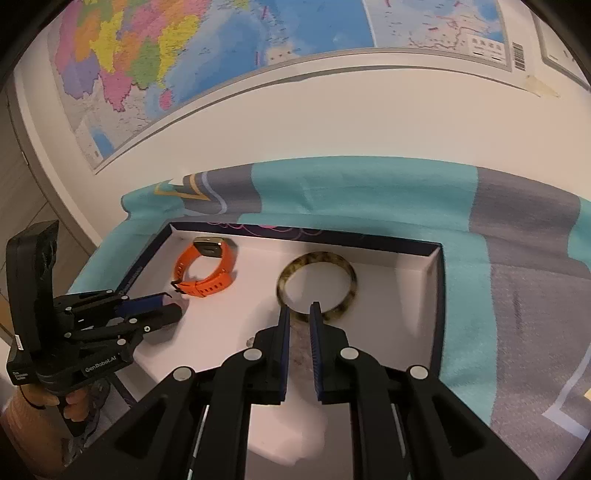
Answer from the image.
Query: Could you estimate how far the surface at (406, 298) is from the camera in centimeters? Answer in a sentence.
Result: It's about 14.6 centimetres away.
Query: 60 centimetres: is the surface at (154, 174) farther than that from the camera? Reply YES or NO.
Result: NO.
Query: How far is the surface at (344, 433) from where the picture was taken in centimeters? Tell me briefly.
Result: Looks like 9.9 centimetres.
Query: Find the distance between the surface at (453, 244) and the camera. In centimeters, please. Tell me briefly.
Result: Looks like 16.0 centimetres.
